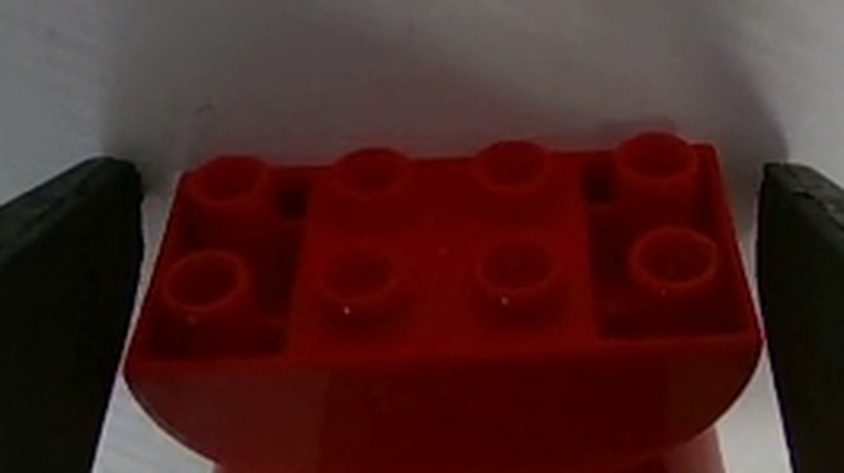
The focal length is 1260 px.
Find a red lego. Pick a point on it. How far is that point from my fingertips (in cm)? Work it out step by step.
Where the fingertips would meet: pixel (442, 192), depth ≈ 14.9 cm
Red lego: pixel (452, 372), depth ≈ 12.4 cm
Ahead = object depth − fingertip depth = 12.4 − 14.9 = -2.5 cm
Right of the fingertips ≈ 0.2 cm
Down from the fingertips ≈ 1.5 cm
Total distance = √(ahead² + right² + down²) = √((-2.5)² + 0.2² + 1.5²) = 2.9 cm
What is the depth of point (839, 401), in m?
0.118
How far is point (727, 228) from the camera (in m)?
0.133
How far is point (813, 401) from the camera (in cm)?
12.6
